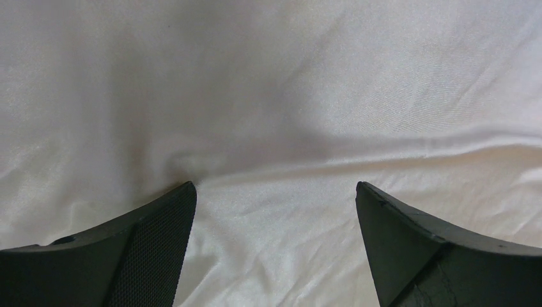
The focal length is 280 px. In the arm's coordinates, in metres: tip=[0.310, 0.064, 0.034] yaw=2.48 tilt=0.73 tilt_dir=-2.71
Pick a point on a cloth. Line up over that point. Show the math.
Cloth: at (275, 100)
Where the gripper would land: (262, 178)
Gap right in the picture ≈ 0.009 m
Gap up in the picture ≈ 0.046 m
Picture right, in the arm's axes = (cos(yaw), sin(yaw)) = (cos(2.48), sin(2.48)) = (-0.789, 0.614)
Picture up, in the arm's axes = (-sin(yaw), cos(yaw)) = (-0.614, -0.789)
Move = gap right · picture right + gap up · picture up = 0.009 · (-0.789, 0.614) + 0.046 · (-0.614, -0.789) = (-0.035, -0.031) m
Target = tip + move = (0.310, 0.064) + (-0.035, -0.031) = (0.275, 0.033) m
Length of the move = √((-0.035)² + (-0.031)²) = 0.047 m
Already lined up (within 0.02 m)? 0.047 ≥ 0.02, so no
